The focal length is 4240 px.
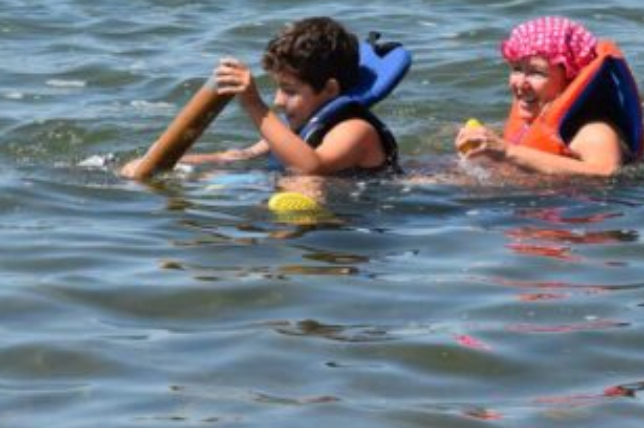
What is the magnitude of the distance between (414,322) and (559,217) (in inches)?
120

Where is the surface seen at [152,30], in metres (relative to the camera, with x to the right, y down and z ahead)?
(-0.97, -1.05, 24.20)

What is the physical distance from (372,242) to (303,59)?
1.71 meters

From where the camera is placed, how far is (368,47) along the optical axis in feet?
60.7

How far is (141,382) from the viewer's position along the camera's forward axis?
12.9m

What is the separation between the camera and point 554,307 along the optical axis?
1435 cm

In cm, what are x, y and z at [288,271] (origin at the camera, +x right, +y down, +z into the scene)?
(-12, 21, 1520)

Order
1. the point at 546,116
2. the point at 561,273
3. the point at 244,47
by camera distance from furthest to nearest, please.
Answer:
1. the point at 244,47
2. the point at 546,116
3. the point at 561,273

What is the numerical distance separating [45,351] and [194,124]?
4.32 meters

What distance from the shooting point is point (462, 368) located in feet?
43.1

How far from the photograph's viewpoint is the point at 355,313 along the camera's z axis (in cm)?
1426

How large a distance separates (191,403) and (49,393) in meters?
0.48

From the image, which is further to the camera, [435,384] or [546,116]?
[546,116]

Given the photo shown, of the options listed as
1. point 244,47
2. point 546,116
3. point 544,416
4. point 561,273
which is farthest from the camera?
point 244,47

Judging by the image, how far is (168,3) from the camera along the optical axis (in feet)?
83.4

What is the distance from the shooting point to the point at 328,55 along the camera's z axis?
58.1 feet

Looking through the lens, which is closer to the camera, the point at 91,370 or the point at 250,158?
the point at 91,370

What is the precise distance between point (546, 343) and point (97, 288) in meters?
1.89

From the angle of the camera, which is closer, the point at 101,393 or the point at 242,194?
the point at 101,393

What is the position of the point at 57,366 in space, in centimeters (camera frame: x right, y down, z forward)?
(-82, 47, 1317)

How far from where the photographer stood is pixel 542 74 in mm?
18127

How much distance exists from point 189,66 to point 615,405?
33.8 feet

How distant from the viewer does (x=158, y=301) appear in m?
14.5
